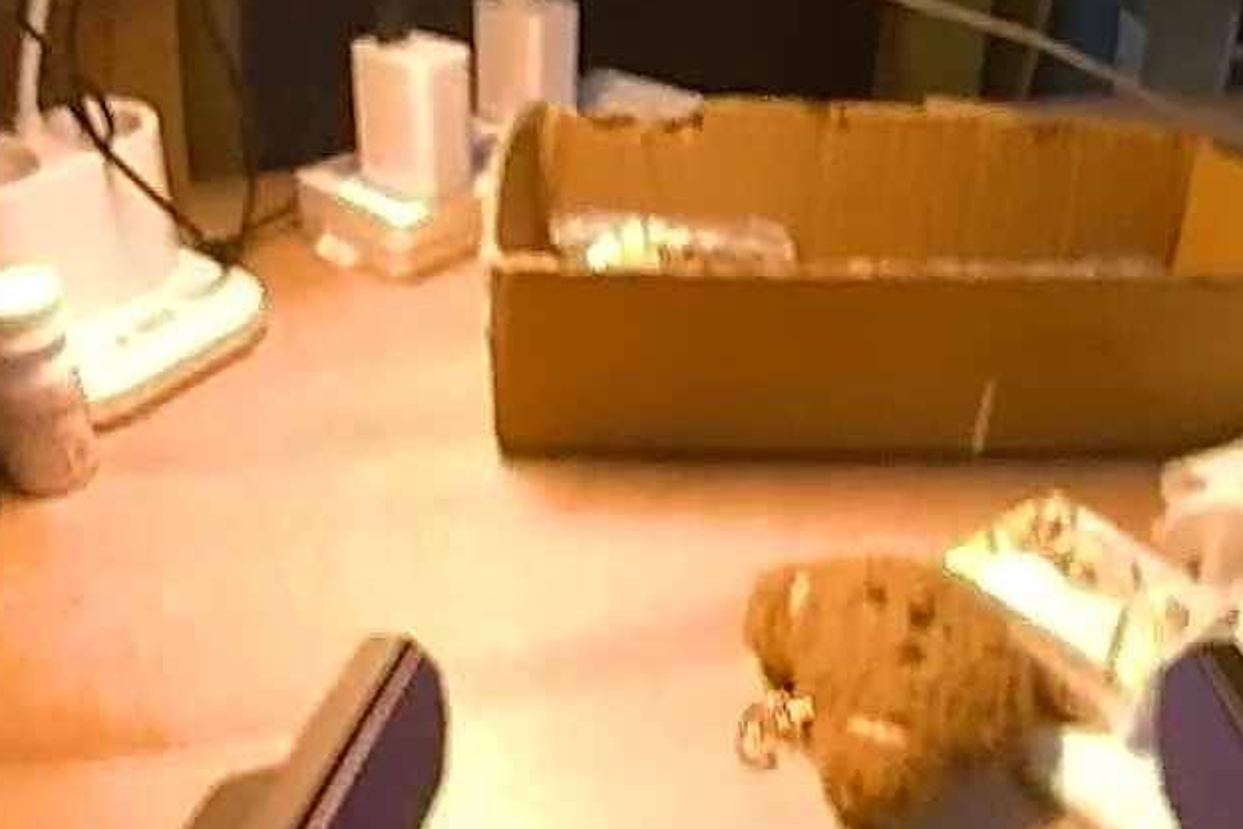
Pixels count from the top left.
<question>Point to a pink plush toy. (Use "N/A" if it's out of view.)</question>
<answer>N/A</answer>
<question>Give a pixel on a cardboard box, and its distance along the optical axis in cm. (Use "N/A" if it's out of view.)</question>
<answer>(x=901, y=342), 34 centimetres</answer>
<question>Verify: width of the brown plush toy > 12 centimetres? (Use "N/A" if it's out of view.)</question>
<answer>no</answer>
